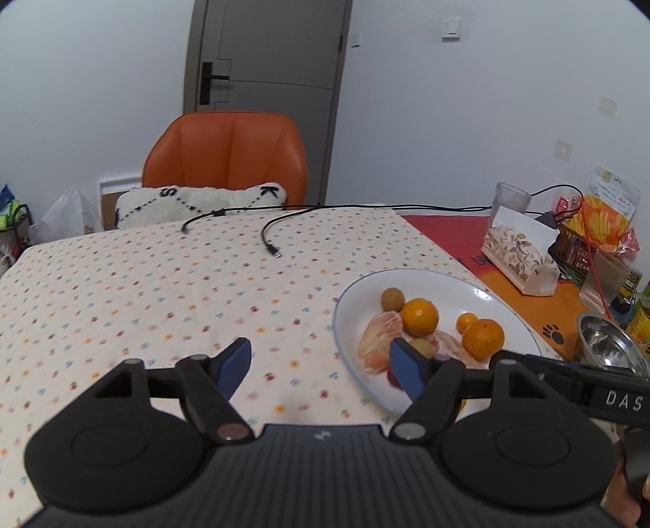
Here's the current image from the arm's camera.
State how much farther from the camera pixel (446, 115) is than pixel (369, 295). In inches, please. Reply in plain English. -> Roughly 25.4 inches farther from the camera.
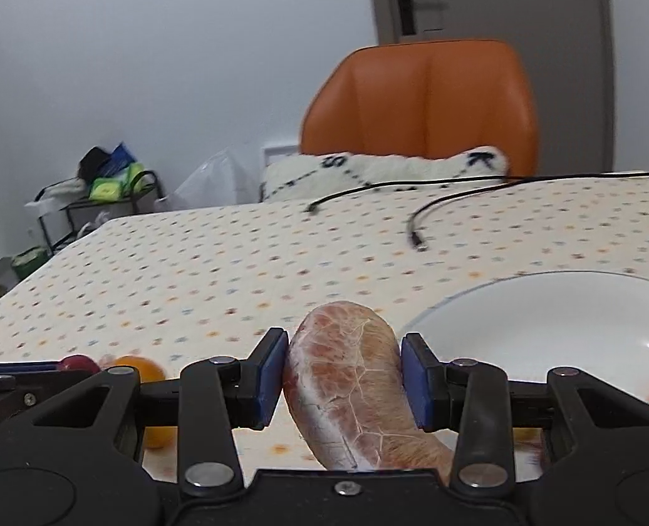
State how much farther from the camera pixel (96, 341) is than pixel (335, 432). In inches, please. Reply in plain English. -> Roughly 9.1 inches farther from the camera.
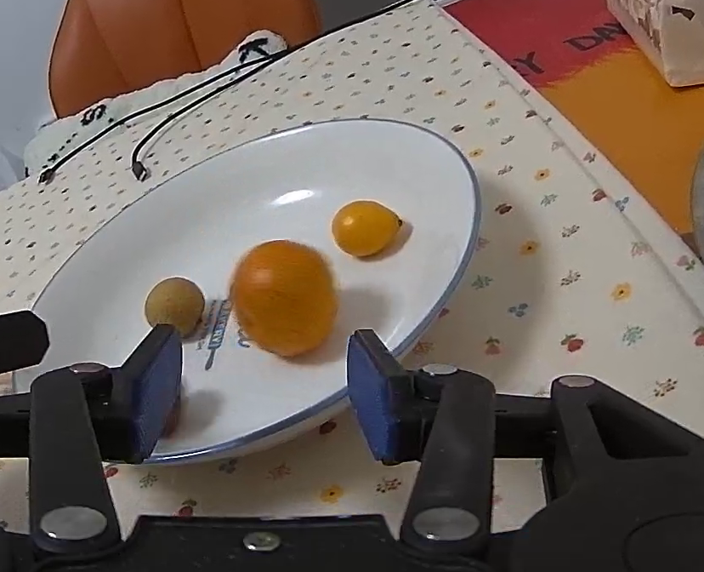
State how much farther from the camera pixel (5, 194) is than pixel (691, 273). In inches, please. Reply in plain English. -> Roughly 14.6 inches farther from the camera.
